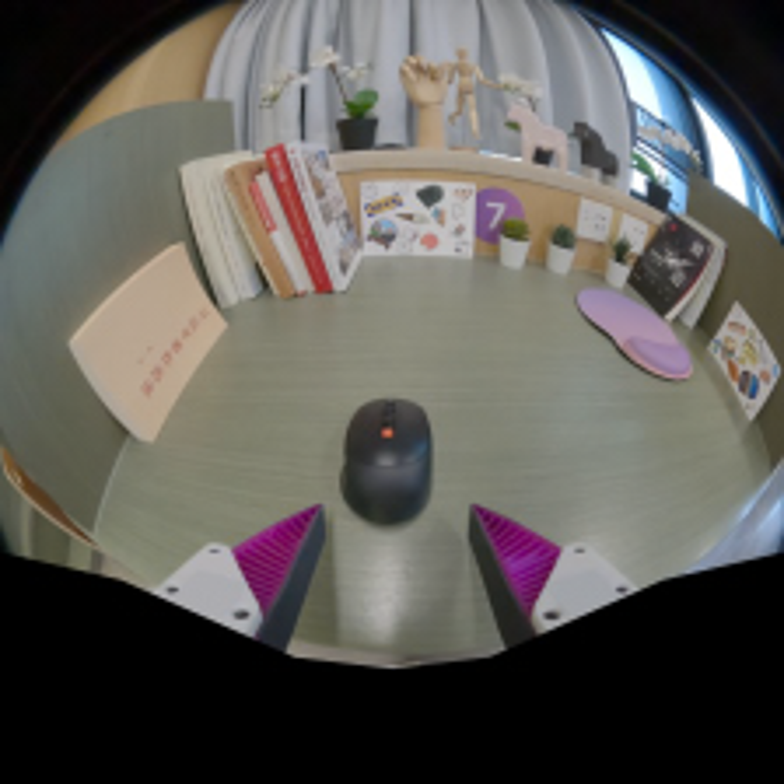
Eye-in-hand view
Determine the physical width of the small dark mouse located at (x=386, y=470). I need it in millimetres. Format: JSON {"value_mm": 56}
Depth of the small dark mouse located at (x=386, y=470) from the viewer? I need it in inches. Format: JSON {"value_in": 7.9}
